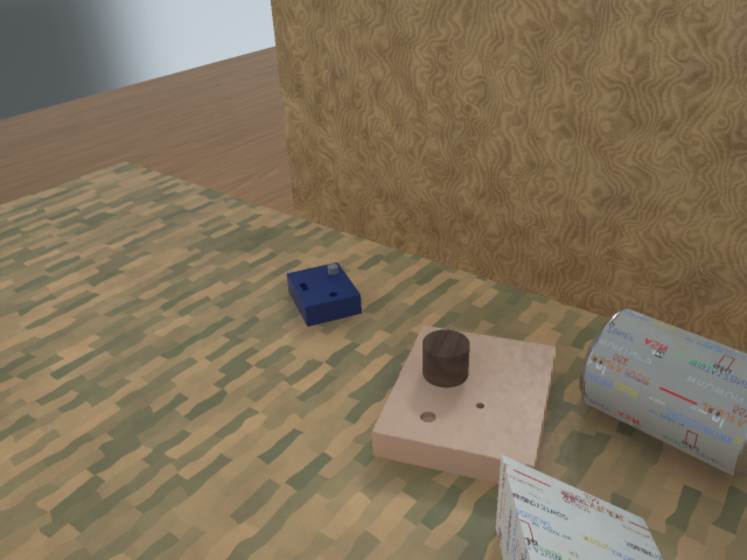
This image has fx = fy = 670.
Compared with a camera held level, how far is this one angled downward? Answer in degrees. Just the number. 31
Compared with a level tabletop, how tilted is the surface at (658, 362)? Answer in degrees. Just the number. 37
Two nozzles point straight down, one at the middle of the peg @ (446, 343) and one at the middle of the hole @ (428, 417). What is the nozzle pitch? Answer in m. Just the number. 0.049
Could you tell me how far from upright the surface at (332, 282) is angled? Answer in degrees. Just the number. 90
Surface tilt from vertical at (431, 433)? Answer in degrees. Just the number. 90
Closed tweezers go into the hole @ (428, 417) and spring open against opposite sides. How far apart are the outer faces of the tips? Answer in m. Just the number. 0.011
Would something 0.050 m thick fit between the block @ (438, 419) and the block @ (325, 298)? Yes.
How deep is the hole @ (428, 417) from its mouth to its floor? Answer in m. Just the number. 0.004
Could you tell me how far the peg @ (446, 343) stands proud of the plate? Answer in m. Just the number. 0.027
